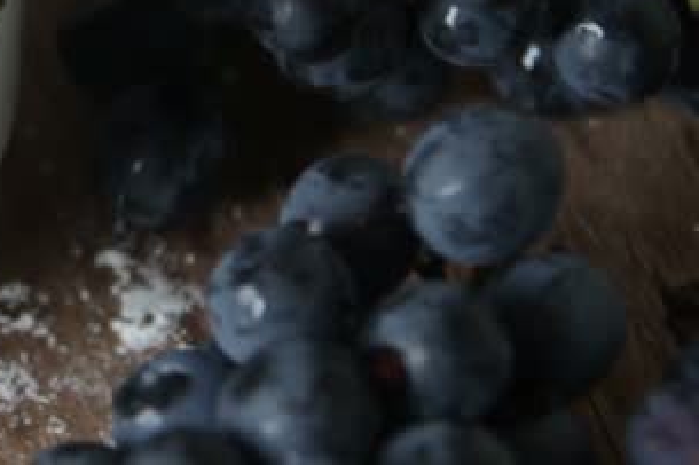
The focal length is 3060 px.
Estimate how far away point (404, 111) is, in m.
0.34
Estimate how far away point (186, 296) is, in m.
0.33
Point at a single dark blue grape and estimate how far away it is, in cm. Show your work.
Location: (484, 184)
Endpoints: (415, 230), (553, 136)
Size in pixels = √((553 - 415)² + (230 - 136)²) = 167 px
True size ≈ 1.6 cm
Distance from the camera = focal length · true size / size in pixels = 3060 · 1.6 / 167 = 29.3 cm
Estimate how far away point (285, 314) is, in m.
0.28
